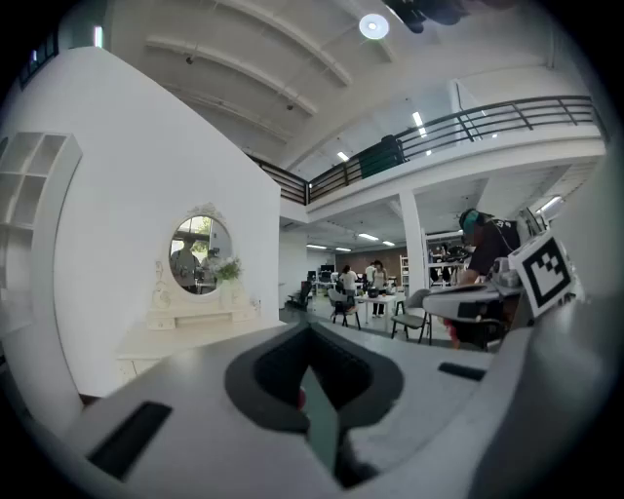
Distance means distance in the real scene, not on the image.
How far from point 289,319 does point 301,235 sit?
2868 millimetres

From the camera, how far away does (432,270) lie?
85.04 inches

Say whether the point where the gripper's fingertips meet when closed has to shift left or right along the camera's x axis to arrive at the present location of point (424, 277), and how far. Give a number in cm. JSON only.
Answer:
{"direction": "right", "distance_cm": 165.9}

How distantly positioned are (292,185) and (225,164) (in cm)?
273.8

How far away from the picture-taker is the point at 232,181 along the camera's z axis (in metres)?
1.06

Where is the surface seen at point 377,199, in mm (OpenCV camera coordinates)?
(1184, -899, 2407)

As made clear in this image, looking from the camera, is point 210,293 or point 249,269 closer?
point 210,293

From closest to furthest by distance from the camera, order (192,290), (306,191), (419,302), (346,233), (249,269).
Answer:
(192,290) → (249,269) → (419,302) → (306,191) → (346,233)

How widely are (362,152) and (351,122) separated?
1.03m

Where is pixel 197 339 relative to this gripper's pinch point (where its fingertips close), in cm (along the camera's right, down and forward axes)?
(-59.6, 41.3, 47.0)

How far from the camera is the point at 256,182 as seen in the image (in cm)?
124.4

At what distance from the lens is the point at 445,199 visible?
242.4cm

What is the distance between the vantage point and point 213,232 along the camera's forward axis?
3.128ft

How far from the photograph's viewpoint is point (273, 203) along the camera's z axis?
1.38 metres

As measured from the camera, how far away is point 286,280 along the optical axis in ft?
14.21

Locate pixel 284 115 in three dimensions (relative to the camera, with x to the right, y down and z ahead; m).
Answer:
(-0.823, -4.139, 3.556)

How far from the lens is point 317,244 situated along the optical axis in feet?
17.38

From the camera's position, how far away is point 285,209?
10.598 ft

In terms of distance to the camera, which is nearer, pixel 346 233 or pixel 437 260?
pixel 437 260

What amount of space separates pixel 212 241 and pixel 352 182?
290.8 cm

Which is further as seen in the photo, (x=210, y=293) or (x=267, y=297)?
(x=267, y=297)

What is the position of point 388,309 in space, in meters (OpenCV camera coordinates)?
(1.541, 1.189, 2.617)

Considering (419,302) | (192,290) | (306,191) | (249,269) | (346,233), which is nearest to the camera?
(192,290)

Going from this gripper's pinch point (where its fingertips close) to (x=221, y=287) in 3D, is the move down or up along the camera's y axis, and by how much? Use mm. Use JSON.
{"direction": "down", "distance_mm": 196}

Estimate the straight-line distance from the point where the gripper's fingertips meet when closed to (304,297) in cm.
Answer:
423.7

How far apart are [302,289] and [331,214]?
233.5 centimetres

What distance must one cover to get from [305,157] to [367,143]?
8.107 feet
